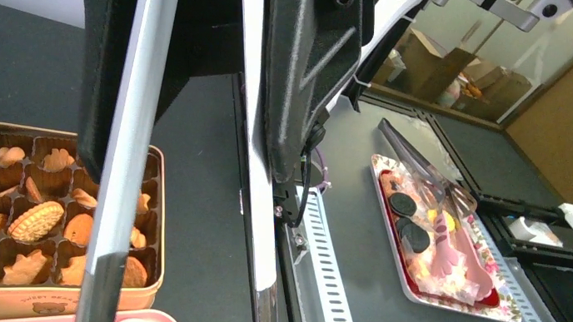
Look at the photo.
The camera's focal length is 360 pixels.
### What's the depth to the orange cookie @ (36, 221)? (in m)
It's 0.309 metres away.

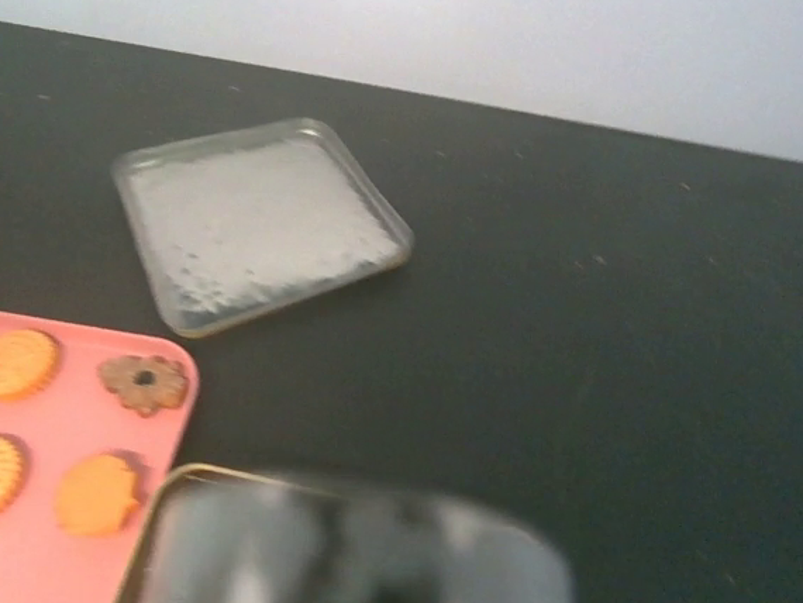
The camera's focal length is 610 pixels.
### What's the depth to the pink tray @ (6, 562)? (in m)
It's 0.300 metres away.

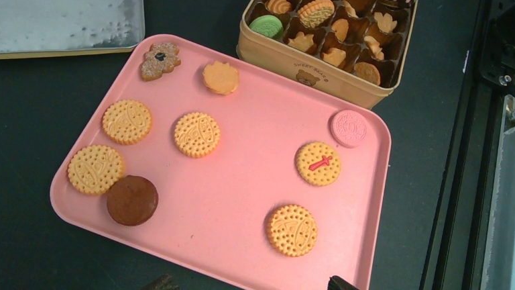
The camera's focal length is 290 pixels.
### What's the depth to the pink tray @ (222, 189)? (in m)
It's 0.289 metres away.

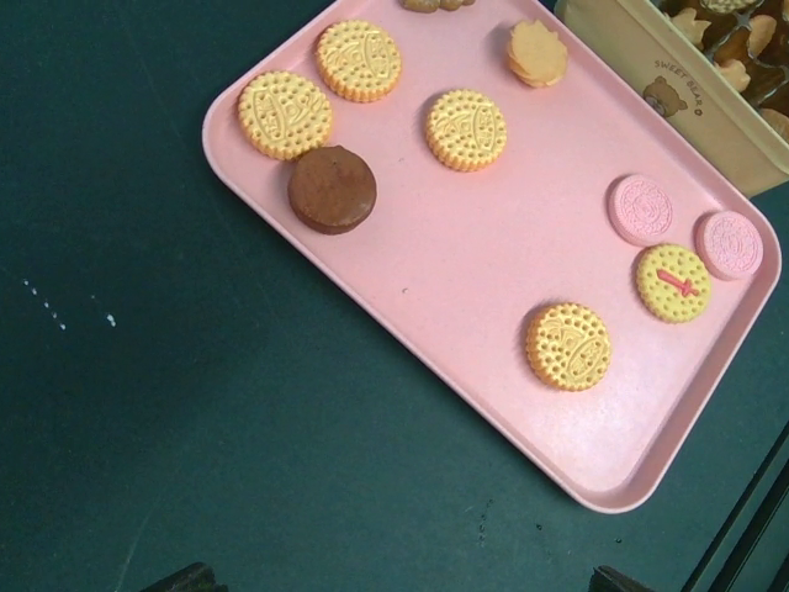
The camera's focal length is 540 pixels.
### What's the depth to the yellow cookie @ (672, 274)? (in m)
It's 0.317 metres away.

